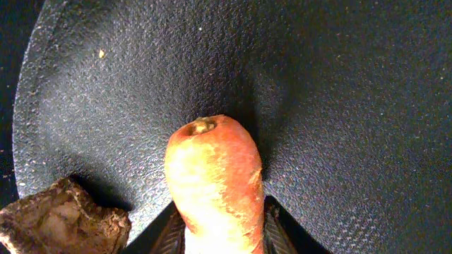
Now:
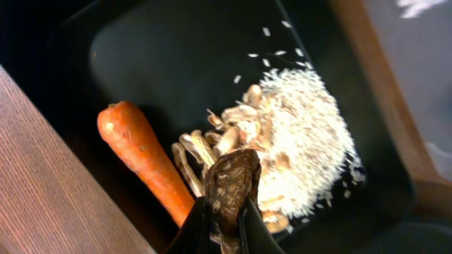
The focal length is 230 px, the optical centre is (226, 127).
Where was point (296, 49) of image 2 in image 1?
out of view
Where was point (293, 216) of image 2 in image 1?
out of view
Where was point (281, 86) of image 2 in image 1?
out of view
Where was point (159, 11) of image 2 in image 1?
out of view
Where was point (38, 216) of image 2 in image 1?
out of view
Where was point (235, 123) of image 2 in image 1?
out of view
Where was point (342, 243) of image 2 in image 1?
out of view
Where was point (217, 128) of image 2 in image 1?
out of view
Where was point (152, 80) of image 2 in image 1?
out of view
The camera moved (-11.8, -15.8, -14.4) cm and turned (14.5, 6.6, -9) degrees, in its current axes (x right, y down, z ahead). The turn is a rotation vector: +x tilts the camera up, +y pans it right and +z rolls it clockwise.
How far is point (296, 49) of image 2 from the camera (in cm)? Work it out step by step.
In image 1: out of view, so can't triangulate
Estimated depth ≈ 18.6 cm
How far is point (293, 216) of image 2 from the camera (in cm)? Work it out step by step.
In image 1: out of view, so can't triangulate
Estimated depth ≈ 21.1 cm
